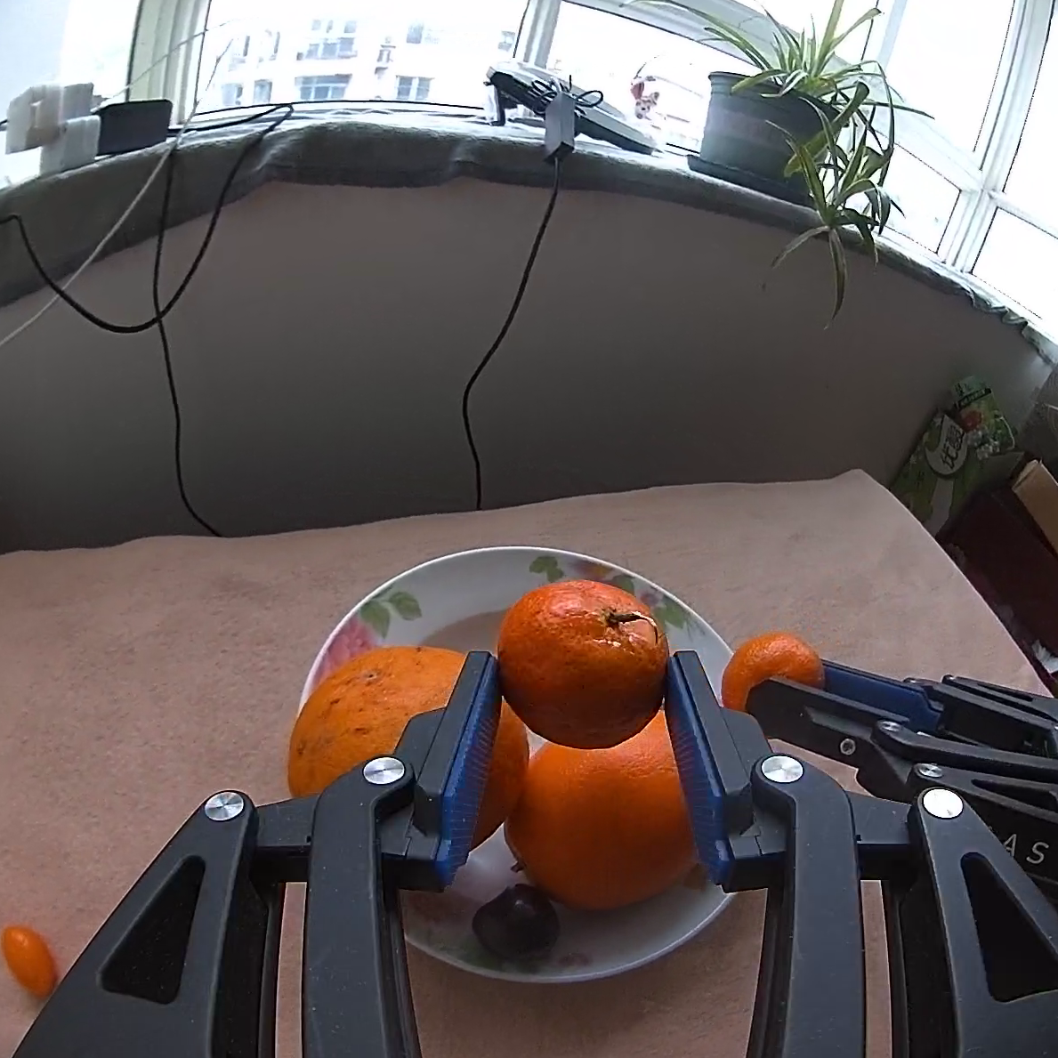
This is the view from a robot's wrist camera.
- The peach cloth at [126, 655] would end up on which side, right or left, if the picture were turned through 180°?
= right
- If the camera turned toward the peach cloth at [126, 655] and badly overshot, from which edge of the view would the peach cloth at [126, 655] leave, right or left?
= right
